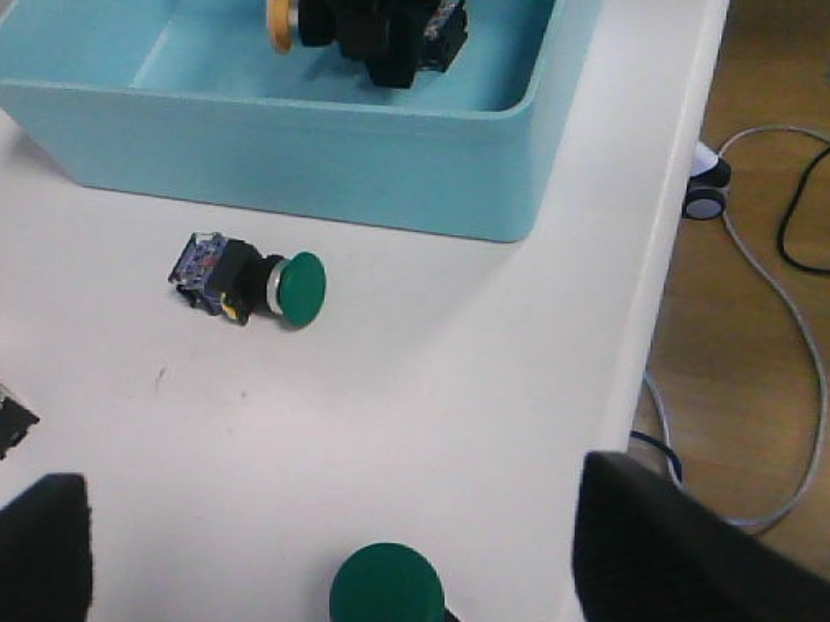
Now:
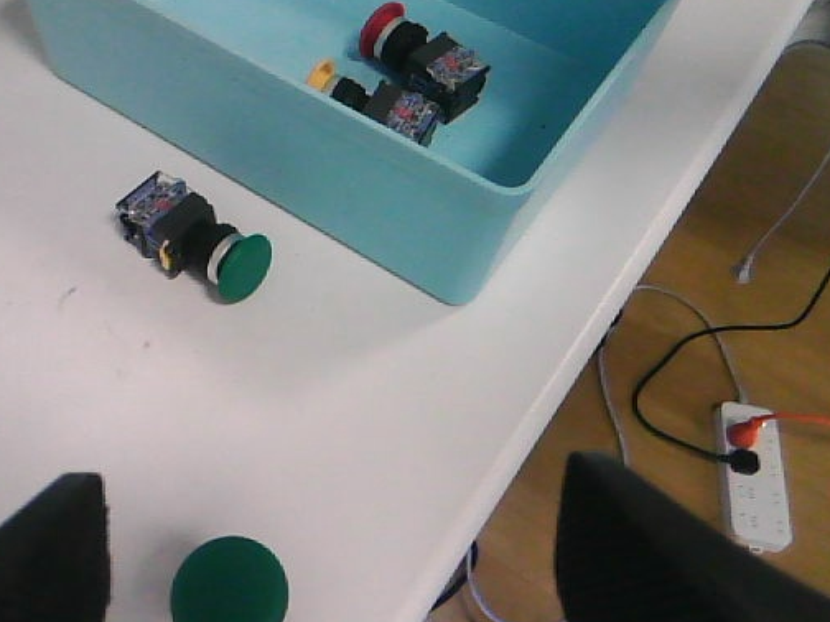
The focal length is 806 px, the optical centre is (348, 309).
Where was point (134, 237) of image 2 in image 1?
[197, 302]
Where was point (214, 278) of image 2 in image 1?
[278, 310]
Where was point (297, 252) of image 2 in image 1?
[347, 253]
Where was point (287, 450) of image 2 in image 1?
[406, 442]
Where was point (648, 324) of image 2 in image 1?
[763, 169]
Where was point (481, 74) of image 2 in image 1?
[459, 9]
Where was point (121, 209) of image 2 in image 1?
[174, 282]
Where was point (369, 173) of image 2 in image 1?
[376, 152]
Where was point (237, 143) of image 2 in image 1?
[253, 177]
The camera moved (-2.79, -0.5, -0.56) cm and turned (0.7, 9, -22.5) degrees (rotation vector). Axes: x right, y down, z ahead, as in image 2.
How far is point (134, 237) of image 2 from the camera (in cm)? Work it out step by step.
In image 1: (197, 302)
Lens distortion: small
With the camera's turn undone = (197, 302) rotated by (-0.7, -9, 22.5) degrees = (77, 227)
Disparity in x = 77 − 134 = -57 px
Pixels from centre = 77 − 348 = -271 px
Depth = (focal length × move right − pixels from centre × move ahead) ÷ disparity = (806 × (-2.79) − (-271) × (-0.56)) ÷ (-57) = (-2248.74 − 151.76) ÷ (-57) = -2400.5 ÷ (-57) = 42.1 cm
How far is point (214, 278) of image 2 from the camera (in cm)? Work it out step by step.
In image 1: (278, 310)
Lens distortion: small
With the camera's turn undone = (278, 310) rotated by (-0.7, -9, 22.5) degrees = (154, 267)
Disparity in x = 154 − 214 = -60 px
Pixels from centre = 154 − 348 = -194 px
Depth = (focal length × move right − pixels from centre × move ahead) ÷ disparity = (806 × (-2.79) − (-194) × (-0.56)) ÷ (-60) = (-2248.74 − 108.64) ÷ (-60) = -2357.38 ÷ (-60) = 39.3 cm
